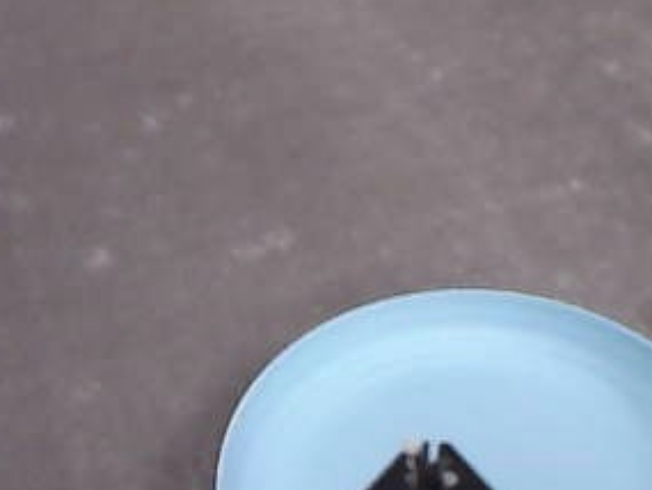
Which of these two is further from the camera: the spot at pixel (525, 3), the spot at pixel (440, 149)?
Answer:
The spot at pixel (525, 3) is more distant.
Tell me if the spot at pixel (531, 307) is beyond 30 cm from the camera.
Answer:
Yes.
What distance is the spot at pixel (632, 193) from the camera at?
Answer:
About 55.7 cm from the camera.
I'd like the distance from the camera to the spot at pixel (367, 376).
Answer:
About 43.4 cm from the camera.
What's the z-distance of the spot at pixel (403, 456) from the camera?
Answer:
About 12.2 cm.
How far is it from the spot at pixel (367, 376) over to the spot at pixel (525, 3)?
Answer:
I get 40.5 cm.
What's the depth to the spot at pixel (353, 440)?
Answer:
About 41.2 cm from the camera.
What is the direct line distance between the spot at pixel (440, 149) and the spot at pixel (531, 307)?
Answer:
They're about 16.7 cm apart.
